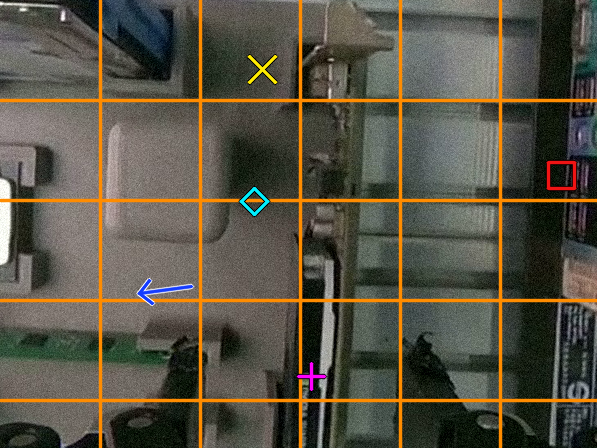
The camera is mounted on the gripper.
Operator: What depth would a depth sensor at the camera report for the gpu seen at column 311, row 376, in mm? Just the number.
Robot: 226
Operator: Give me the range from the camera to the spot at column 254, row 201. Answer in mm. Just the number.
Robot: 293
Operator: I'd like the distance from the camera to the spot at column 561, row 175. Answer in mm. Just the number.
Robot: 287
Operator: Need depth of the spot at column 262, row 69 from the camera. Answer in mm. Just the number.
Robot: 286
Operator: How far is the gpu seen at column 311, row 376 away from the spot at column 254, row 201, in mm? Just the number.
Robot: 95
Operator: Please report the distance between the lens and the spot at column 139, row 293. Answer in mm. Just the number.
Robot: 294
